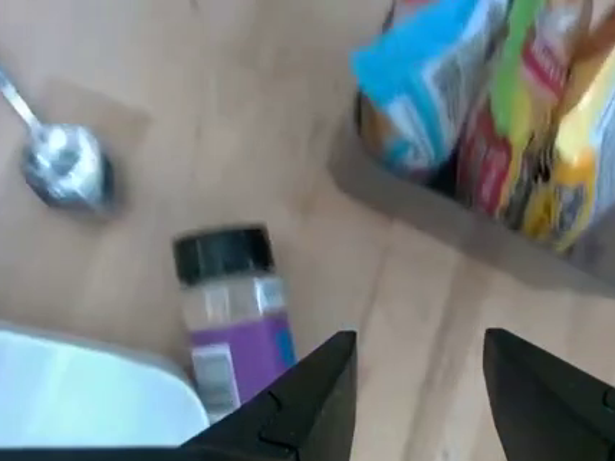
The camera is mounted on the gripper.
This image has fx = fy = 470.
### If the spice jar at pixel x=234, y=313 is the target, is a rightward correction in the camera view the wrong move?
Yes

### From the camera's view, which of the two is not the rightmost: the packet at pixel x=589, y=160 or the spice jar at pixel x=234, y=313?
The spice jar

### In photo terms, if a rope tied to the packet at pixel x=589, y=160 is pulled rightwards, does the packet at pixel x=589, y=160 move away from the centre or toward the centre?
Away from the centre

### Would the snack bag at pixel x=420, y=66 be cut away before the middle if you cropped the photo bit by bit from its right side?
Yes

